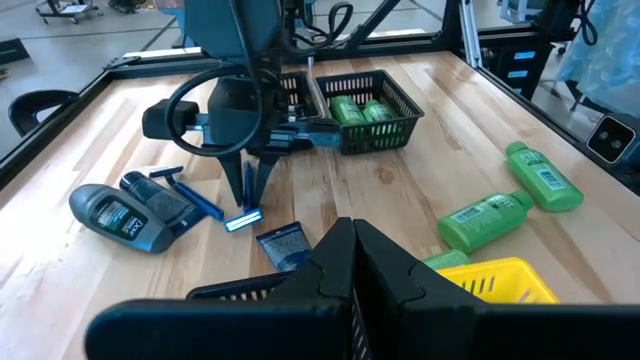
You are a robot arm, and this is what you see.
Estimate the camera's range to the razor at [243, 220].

32.8 cm

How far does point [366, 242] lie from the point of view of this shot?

8.6 cm

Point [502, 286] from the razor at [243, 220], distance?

23.3 cm

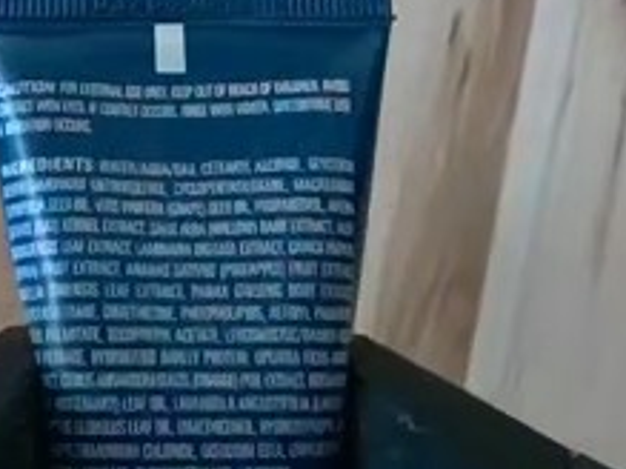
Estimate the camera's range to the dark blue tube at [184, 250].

9.1 cm

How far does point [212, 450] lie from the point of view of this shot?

8.9 cm

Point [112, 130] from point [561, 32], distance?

9.4 cm

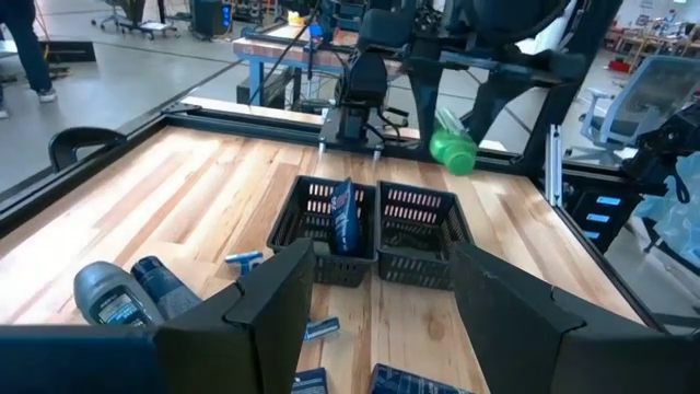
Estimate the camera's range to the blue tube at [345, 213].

43.0 cm

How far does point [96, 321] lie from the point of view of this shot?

28.1 cm

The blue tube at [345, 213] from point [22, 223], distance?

36.9 cm

